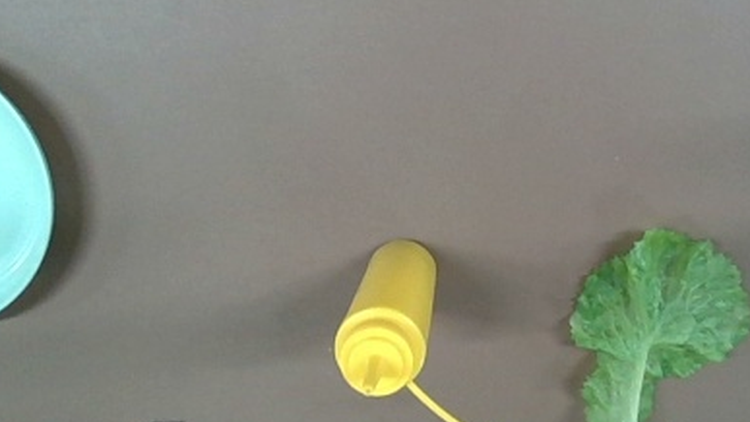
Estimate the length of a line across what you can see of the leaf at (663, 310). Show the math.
Physical size ~ 13.9 cm
Edge pixels: (583, 400), (717, 251)
Size in the image = sqrt((717 - 583)**2 + (400 - 251)**2) = 200 px
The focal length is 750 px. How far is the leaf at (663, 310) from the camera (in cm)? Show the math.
Distance from the camera = focal length * physical size / size in the image = 750 * 13.9 / 200 = 52.1 cm
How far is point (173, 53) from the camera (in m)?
0.495
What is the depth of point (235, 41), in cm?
49.3
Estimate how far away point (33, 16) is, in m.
0.490
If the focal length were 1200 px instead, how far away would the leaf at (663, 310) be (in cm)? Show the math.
Distance from the camera = focal length * physical size / size in the image = 1200 * 13.9 / 200 = 83.4 cm
